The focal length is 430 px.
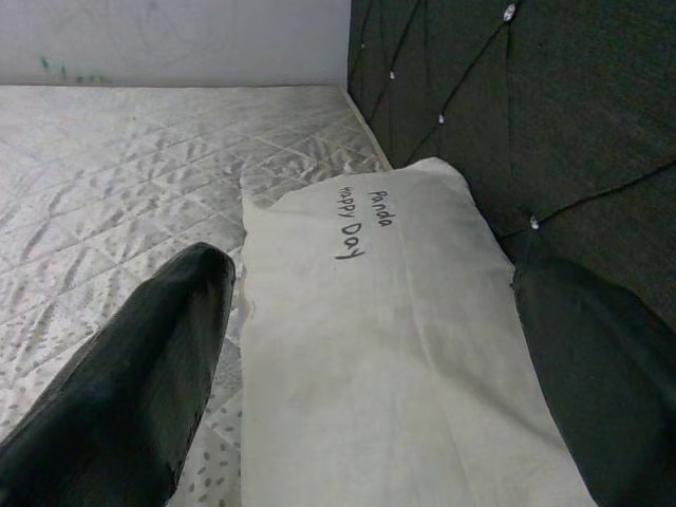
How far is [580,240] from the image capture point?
40.3 centimetres

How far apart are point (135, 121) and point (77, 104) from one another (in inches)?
7.88

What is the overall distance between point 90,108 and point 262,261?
866 millimetres

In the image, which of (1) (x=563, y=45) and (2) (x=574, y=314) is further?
(1) (x=563, y=45)

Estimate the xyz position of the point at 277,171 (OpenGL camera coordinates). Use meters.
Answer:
(-0.127, 0.161, -0.894)

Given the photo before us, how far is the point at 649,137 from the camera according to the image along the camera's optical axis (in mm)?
329

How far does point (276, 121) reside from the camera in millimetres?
1083

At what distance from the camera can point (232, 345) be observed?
0.552 metres

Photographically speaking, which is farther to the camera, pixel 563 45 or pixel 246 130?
pixel 246 130

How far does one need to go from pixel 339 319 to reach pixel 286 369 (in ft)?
0.209

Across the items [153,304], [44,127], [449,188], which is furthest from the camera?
[44,127]

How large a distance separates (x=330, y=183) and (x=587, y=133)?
0.331 m

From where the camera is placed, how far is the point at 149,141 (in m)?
0.969

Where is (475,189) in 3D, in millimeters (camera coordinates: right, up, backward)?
(189, 82, -589)

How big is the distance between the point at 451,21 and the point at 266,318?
0.499 meters

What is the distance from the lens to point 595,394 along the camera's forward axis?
0.242 ft

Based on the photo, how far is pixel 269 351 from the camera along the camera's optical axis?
0.406m

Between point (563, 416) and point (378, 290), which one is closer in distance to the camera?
point (563, 416)

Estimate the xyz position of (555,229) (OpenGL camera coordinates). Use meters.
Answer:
(0.222, 0.020, -0.438)

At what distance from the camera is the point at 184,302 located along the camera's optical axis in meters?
0.072

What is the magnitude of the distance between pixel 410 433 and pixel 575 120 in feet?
1.048

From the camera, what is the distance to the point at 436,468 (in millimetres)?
285

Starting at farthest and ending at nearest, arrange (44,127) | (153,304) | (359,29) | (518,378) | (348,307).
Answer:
(359,29) > (44,127) > (348,307) > (518,378) > (153,304)
